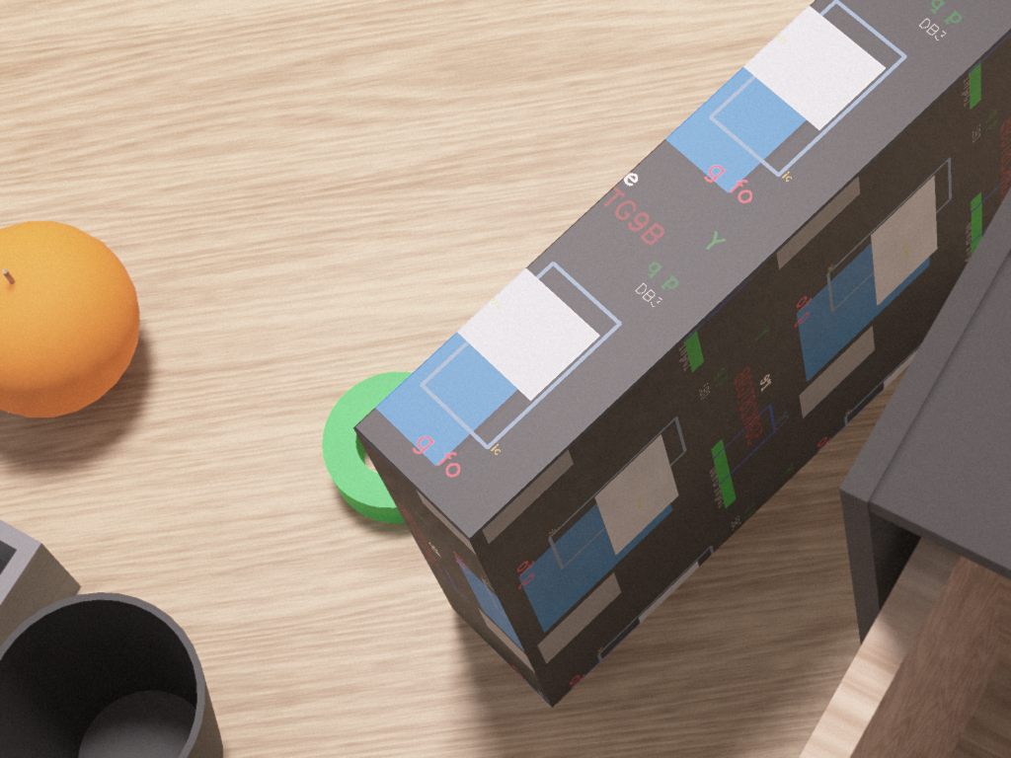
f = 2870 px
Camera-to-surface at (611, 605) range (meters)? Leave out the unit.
1.12
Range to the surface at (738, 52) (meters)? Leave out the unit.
1.25
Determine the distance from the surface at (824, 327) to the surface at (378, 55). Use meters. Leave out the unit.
0.30
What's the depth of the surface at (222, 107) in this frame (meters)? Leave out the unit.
1.28
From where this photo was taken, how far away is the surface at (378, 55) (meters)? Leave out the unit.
1.28
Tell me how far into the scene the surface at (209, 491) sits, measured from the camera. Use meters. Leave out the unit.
1.21
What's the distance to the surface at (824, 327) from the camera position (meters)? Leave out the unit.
1.08
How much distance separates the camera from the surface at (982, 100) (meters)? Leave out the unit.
1.03
